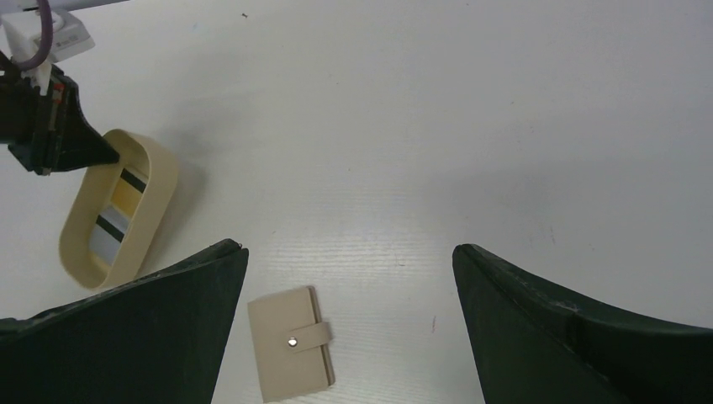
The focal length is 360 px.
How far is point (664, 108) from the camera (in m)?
0.363
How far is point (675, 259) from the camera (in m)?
0.330
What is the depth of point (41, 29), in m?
0.304
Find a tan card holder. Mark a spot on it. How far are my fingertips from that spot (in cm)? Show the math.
Where the fingertips would meet: pixel (347, 245), depth ≈ 14.9 cm
Tan card holder: pixel (290, 332), depth ≈ 38.6 cm
Forward = object depth − fingertip depth = 38.6 − 14.9 = 23.7 cm
Right of the fingertips ≈ -6.5 cm
Down from the fingertips ≈ 12.2 cm
Straight-line distance = √(forward² + right² + down²) = √(23.7² + (-6.5)² + 12.2²) = 27.4 cm
